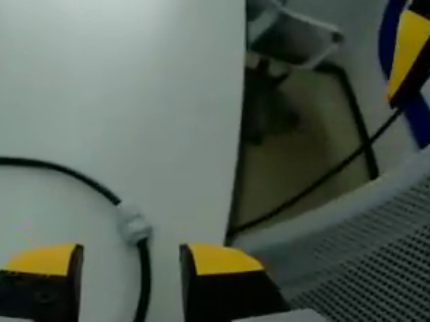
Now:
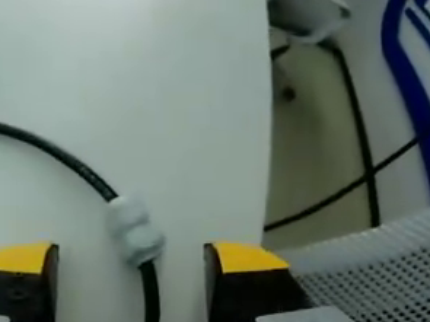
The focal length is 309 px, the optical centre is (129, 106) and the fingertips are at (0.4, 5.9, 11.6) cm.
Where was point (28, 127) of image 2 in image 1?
[56, 160]
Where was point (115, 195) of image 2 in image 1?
[120, 201]
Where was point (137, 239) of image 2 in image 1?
[134, 227]
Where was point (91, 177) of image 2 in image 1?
[104, 190]
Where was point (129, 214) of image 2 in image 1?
[128, 213]
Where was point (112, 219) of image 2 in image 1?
[118, 216]
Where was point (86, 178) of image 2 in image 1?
[101, 191]
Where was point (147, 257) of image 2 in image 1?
[142, 236]
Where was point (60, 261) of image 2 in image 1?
[84, 261]
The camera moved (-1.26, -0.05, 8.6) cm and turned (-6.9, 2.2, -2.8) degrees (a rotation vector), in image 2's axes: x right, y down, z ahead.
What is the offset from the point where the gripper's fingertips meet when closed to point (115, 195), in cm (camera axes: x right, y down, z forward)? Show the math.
In image 1: (120, 201)
Lens distortion: small
Corrected for the turn = (120, 201) rotated by (6.9, -2.2, 2.8) degrees = (105, 161)
Disparity in y = 161 - 195 = -34 px
Pixels from centre = 161 - 106 = 55 px
Depth = (focal length · move down - pixels from centre · move ahead) / disparity = (309 · (-0.05) - 55 · 8.6) / (-34) = (-15.45 - 473) / (-34) = -488.45 / (-34) = 14.4 cm
Right of the camera ≈ -0.7 cm
Down from the camera ≈ 4.3 cm
Offset = (right, down, depth) - fingertips = (-0.7, 4.3, 14.4) - (0.4, 5.9, 11.6) = (-1.1, -1.6, 2.8) cm
Would the fingertips close on that exact spot? no
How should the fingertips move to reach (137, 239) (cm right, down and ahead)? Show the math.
In image 1: (134, 227)
Lens distortion: large, but it mostly cancels out here
Corrected for the turn = (134, 227) rotated by (6.9, -2.2, 2.8) degrees = (117, 186)
Disparity in y = 186 - 239 = -53 px
Pixels from centre = 186 - 106 = 80 px
Depth = (focal length · move down - pixels from centre · move ahead) / disparity = (309 · (-0.05) - 80 · 8.6) / (-53) = (-15.45 - 688) / (-53) = -703.45 / (-53) = 13.3 cm
Right of the camera ≈ 0.4 cm
Down from the camera ≈ 6.1 cm
Offset = (right, down, depth) - fingertips = (0.4, 6.1, 13.3) - (0.4, 5.9, 11.6) = (0.0, 0.2, 1.7) cm
Would the fingertips close on that exact spot? no
